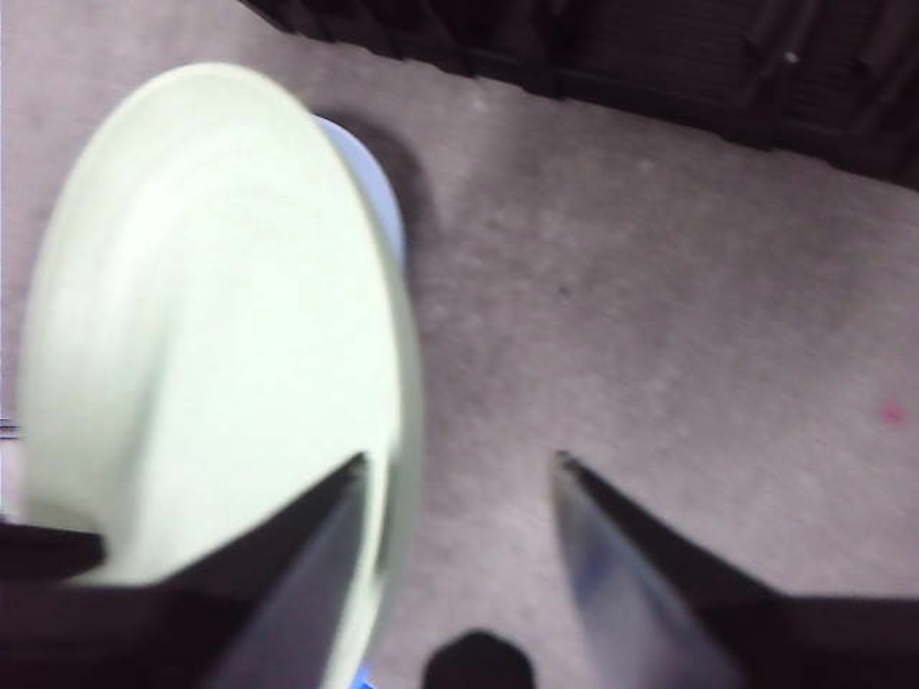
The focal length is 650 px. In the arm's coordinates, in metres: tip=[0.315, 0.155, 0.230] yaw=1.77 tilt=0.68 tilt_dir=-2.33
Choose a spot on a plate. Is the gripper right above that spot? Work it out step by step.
Plate: pixel (216, 316)
Where the gripper would land: (645, 460)
Error right in the image: about -0.114 m
Error up in the image: about 0.048 m
Image right, in the arm's axes = (cos(yaw), sin(yaw)) = (cos(1.77), sin(1.77)) = (-0.198, 0.980)
Image up, in the arm's axes = (-sin(yaw), cos(yaw)) = (-0.980, -0.198)
Move = error right * image right + error up * image up = -0.114 * (-0.198, 0.980) + 0.048 * (-0.980, -0.198) = (-0.024, -0.121) m
Target = tip + move = (0.315, 0.155) + (-0.024, -0.121) = (0.291, 0.034) m
Length of the move = sqrt((-0.024)^2 + (-0.121)^2) = 0.123 m
Lined up (within 0.02 m)? 0.123 >= 0.02, so no
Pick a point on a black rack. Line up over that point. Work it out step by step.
Black rack: pixel (645, 59)
Where the gripper would land: (645, 460)
Error right in the image: about 0.011 m
Error up in the image: about 0.205 m
Image right, in the arm's axes = (cos(yaw), sin(yaw)) = (cos(1.77), sin(1.77)) = (-0.198, 0.980)
Image up, in the arm's axes = (-sin(yaw), cos(yaw)) = (-0.980, -0.198)
Move = error right * image right + error up * image up = 0.011 * (-0.198, 0.980) + 0.205 * (-0.980, -0.198) = (-0.203, -0.030) m
Target = tip + move = (0.315, 0.155) + (-0.203, -0.030) = (0.112, 0.125) m
Length of the move = sqrt((-0.203)^2 + (-0.030)^2) = 0.205 m
Lined up before moving (within 0.02 m)? 0.205 >= 0.02, so no
